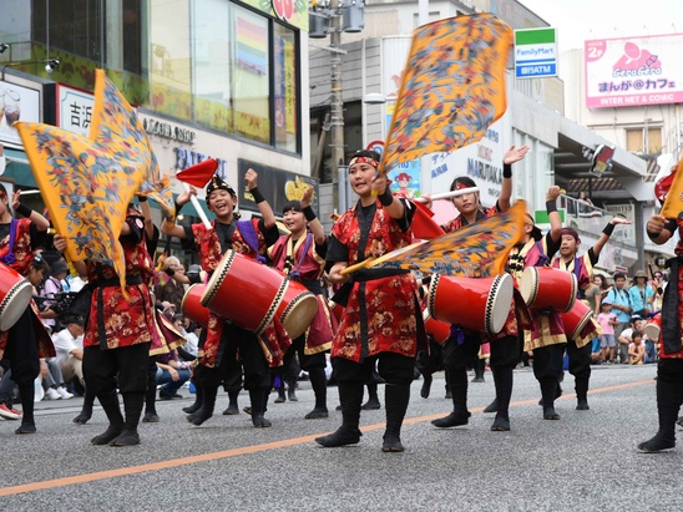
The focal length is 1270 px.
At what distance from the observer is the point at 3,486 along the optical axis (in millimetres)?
5470

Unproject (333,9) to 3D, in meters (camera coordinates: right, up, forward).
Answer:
(-0.19, 5.67, 29.09)

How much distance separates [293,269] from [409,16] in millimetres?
29708

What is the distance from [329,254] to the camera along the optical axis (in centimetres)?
681

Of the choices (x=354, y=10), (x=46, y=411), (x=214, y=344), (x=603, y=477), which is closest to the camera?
(x=603, y=477)

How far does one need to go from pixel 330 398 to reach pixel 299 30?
15309mm

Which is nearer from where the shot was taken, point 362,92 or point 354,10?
point 354,10

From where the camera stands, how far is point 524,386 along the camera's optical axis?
13.3 m

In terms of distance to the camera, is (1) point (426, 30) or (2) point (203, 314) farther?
(2) point (203, 314)

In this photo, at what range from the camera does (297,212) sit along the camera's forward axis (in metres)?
9.51

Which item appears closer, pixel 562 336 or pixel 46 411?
pixel 562 336

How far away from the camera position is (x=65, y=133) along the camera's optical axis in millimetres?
6888

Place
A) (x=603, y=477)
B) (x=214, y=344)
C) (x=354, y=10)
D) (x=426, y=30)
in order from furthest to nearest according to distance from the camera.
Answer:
(x=354, y=10) > (x=214, y=344) > (x=426, y=30) > (x=603, y=477)

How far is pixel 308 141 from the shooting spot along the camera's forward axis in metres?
27.2

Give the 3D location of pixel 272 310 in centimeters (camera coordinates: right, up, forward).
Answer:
(-43, -34, 786)

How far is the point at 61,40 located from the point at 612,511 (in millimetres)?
15851

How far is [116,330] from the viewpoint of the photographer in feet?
23.7

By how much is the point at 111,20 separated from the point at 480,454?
15421 millimetres

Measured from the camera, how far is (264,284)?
7.78m

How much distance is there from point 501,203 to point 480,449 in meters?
1.42

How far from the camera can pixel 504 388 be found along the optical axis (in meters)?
8.01

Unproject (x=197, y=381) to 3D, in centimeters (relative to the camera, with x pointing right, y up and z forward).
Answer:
(-98, -86, 866)

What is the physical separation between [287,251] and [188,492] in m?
4.48
